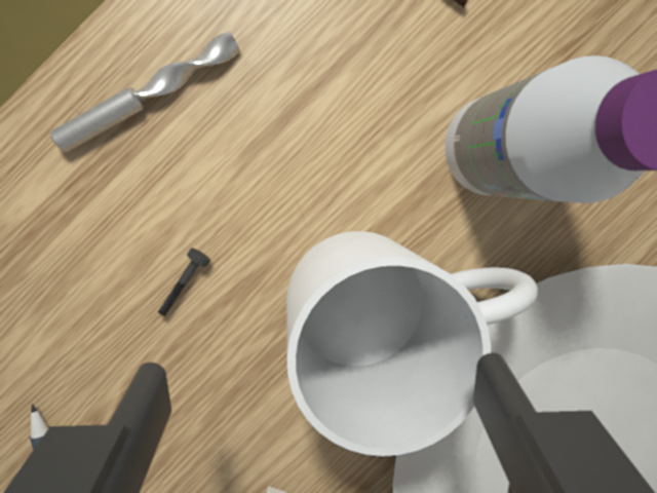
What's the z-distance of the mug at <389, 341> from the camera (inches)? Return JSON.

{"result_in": 10.9}

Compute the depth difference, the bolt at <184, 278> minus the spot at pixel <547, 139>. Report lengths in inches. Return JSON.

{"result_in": 3.3}

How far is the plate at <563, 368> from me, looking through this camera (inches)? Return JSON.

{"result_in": 11.4}

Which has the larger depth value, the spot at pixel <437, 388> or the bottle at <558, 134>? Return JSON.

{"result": "spot at pixel <437, 388>"}

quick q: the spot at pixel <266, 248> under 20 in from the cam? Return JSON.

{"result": true}

